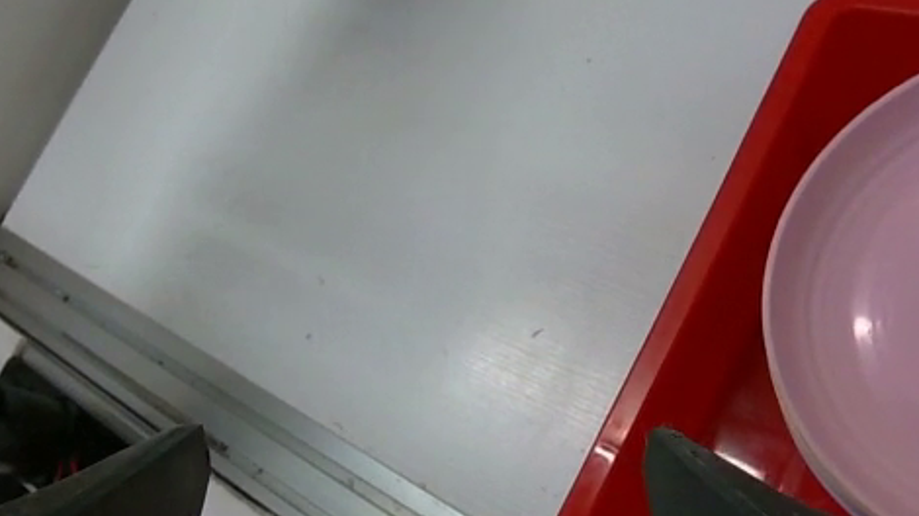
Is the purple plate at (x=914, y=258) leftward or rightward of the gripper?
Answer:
Right.
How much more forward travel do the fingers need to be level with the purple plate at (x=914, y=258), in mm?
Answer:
Roughly 143 millimeters.
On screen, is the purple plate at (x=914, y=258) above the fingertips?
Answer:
Yes.
